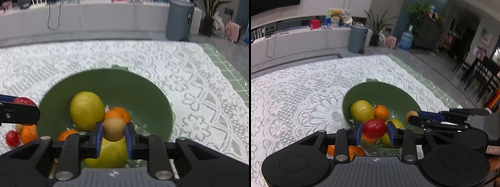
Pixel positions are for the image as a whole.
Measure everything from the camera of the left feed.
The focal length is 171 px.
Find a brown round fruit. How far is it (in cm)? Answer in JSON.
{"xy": [113, 129], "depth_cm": 13.7}
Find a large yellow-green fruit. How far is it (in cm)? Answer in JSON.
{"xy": [112, 155], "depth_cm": 20.1}
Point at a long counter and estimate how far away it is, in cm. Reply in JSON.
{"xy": [71, 15], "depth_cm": 156.8}
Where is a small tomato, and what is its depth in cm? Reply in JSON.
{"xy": [12, 138], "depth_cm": 25.0}
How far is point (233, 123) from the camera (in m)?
0.30
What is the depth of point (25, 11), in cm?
148.4
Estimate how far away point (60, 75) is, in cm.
42.9
